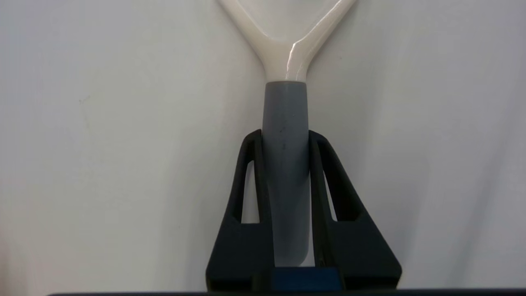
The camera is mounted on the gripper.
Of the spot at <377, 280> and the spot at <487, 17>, the spot at <487, 17> is lower.
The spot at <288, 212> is 22mm above the table.
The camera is 128mm above the table.
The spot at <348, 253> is 65mm above the table.
